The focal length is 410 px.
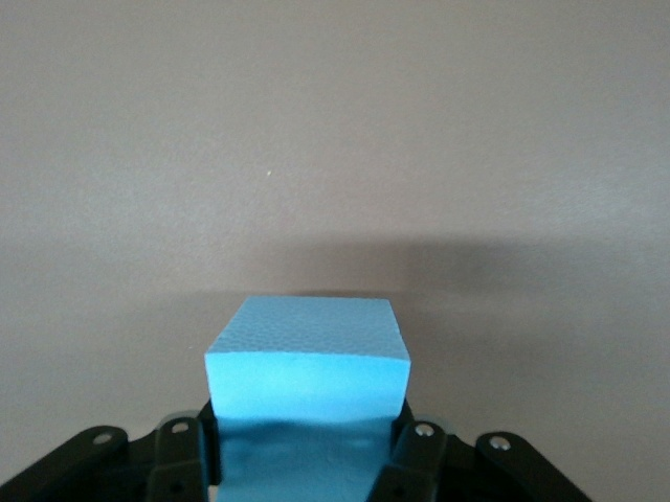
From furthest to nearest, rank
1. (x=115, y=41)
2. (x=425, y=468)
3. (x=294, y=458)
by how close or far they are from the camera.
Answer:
(x=115, y=41) → (x=294, y=458) → (x=425, y=468)

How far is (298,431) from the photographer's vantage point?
0.120 metres

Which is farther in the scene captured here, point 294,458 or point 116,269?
point 116,269

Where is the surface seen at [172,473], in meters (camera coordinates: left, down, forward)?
(0.037, 0.048, 0.088)

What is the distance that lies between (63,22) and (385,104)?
7.09 inches

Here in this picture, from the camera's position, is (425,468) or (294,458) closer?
(425,468)

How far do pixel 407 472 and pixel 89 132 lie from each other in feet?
0.756

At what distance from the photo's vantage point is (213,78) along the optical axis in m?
0.219

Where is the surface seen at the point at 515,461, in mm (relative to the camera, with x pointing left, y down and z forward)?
(-44, 52, 100)

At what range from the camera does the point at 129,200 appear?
0.221 meters

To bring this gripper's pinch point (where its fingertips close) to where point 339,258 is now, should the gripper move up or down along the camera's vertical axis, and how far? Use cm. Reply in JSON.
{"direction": "up", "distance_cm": 6.0}

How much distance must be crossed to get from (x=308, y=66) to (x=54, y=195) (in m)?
0.155

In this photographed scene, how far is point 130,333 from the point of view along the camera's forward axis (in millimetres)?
223

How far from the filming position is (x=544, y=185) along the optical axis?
222 millimetres

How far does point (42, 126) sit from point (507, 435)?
264mm

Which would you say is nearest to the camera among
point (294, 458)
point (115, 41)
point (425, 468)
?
point (425, 468)

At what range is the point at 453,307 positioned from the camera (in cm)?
22.3

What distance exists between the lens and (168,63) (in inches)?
8.62

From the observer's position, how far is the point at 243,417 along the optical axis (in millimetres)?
119

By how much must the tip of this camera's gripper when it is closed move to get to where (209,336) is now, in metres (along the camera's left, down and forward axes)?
(0.060, -0.018, 0.059)

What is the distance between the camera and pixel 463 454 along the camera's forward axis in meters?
0.112

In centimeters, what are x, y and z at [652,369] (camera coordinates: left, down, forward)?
(-17.5, 6.4, 22.4)

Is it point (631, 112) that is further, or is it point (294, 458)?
point (631, 112)

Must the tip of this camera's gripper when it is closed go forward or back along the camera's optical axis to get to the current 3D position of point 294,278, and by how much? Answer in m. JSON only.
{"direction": "forward", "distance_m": 0.058}

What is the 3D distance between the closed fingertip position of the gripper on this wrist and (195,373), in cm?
9.1

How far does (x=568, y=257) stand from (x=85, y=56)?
28.7cm
